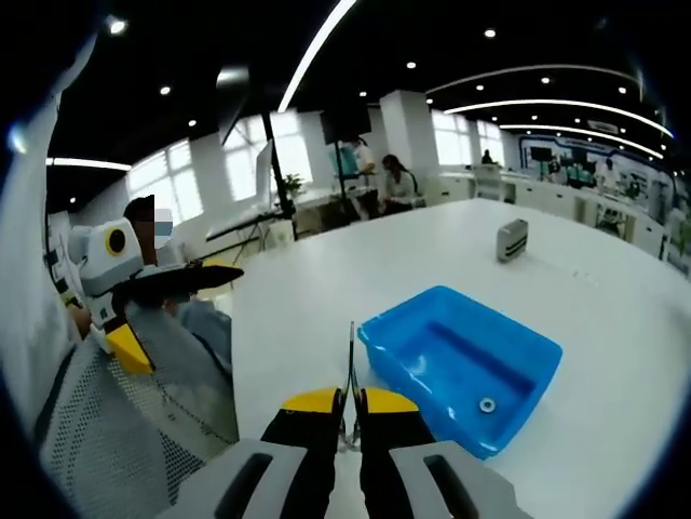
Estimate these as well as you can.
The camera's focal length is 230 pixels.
Query: closer one? the point at (384,300) / the point at (495,199)
Result: point at (384,300)
Query: closer one? the point at (275,120) / the point at (475,211)
Result: point at (475,211)
Query: closer one? the point at (487,230) / the point at (199,198)
Result: point at (487,230)
Query: From the camera, how far is the point at (443,177) (m)? Digits only.
Result: 3.25
Query: How distant is the point at (384,300) from the point at (443,177) (m)? Digits only.
Result: 3.67
